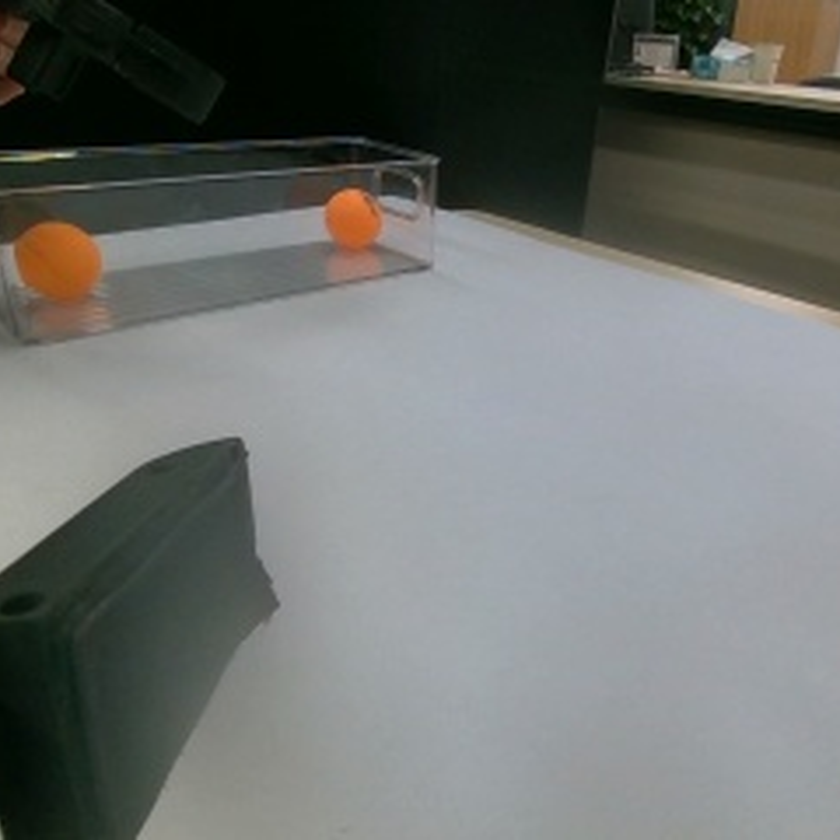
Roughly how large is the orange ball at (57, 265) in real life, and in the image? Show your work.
Actual span ≈ 3.7 cm
Opposite edges: (57, 222), (57, 299)
Span in the image = 299 - 222 = 77 px
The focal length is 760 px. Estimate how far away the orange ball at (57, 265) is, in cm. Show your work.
Distance from the camera = focal length × actual span / span in the image = 760 × 3.7 / 77 = 36.5 cm
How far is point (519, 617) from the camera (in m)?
0.217
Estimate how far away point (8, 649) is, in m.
0.055
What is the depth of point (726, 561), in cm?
24.6
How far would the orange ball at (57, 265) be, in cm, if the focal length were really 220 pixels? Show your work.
Distance from the camera = focal length × actual span / span in the image = 220 × 3.7 / 77 = 10.6 cm
